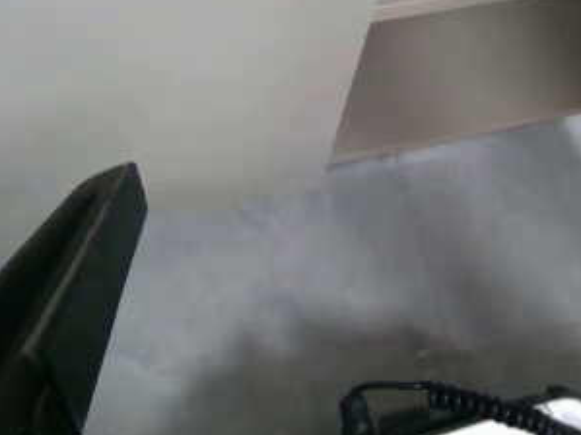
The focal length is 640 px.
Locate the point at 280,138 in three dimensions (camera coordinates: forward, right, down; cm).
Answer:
(54.8, -0.7, -6.8)

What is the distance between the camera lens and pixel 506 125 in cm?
70.9

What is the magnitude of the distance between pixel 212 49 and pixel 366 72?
36.7cm

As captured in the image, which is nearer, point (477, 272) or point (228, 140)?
point (228, 140)

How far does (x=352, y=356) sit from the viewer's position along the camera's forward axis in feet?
2.516

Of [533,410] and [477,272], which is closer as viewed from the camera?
[533,410]

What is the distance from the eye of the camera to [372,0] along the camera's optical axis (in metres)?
0.366

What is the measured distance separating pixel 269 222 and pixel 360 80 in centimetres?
21.4

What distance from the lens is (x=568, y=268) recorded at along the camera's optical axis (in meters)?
0.806

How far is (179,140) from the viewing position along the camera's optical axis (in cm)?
49.5

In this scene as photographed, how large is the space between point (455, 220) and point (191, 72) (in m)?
0.514

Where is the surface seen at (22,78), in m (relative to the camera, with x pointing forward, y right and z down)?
(0.349, -0.143, -0.075)

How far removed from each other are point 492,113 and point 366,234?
0.709 feet

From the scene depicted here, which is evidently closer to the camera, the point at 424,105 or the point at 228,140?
the point at 228,140

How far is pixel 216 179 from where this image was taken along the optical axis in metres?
0.615

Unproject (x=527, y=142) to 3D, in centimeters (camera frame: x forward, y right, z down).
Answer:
(84.7, 32.6, -10.3)

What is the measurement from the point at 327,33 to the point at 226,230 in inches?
17.25

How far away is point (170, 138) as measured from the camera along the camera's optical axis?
48.6 centimetres

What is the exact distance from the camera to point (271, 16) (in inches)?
13.83

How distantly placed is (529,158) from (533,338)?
24.2 centimetres

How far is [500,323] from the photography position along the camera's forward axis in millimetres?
785
